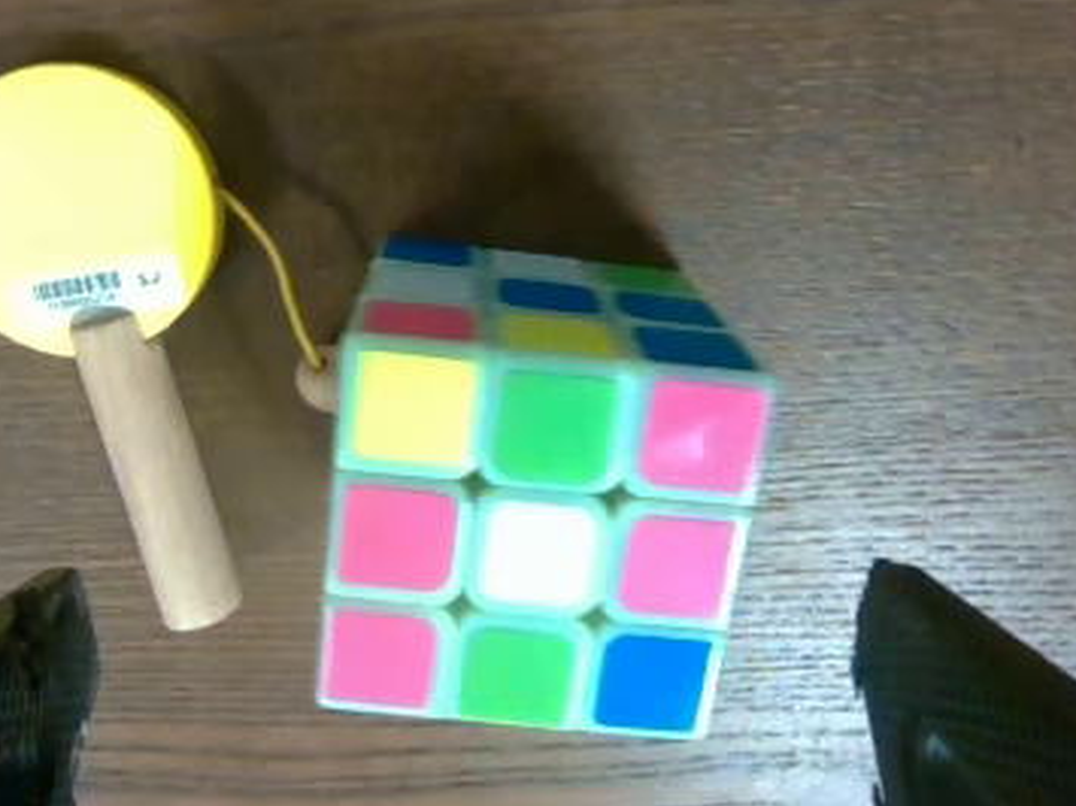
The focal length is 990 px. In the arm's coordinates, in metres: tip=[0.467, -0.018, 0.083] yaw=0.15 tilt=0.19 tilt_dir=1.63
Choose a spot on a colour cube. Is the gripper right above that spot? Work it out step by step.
Colour cube: at (553, 431)
Spot straight below the gripper: (447, 465)
Gap right in the picture ≈ 0.014 m
Gap up in the picture ≈ 0.005 m
Picture right, in the arm's axes = (cos(yaw), sin(yaw)) = (cos(0.15), sin(0.15)) = (0.989, 0.149)
Picture up, in the arm's axes = (-sin(yaw), cos(yaw)) = (-0.149, 0.989)
Move = gap right × picture right + gap up × picture up = 0.014 × (0.989, 0.149) + 0.005 × (-0.149, 0.989) = (0.013, 0.007) m
Goal = tip + move = (0.467, -0.018) + (0.013, 0.007) = (0.480, -0.011) m
Distance to move = √(0.013² + 0.007²) = 0.015 m
Lined up (within 0.02 m)? 0.015 < 0.02, so yes
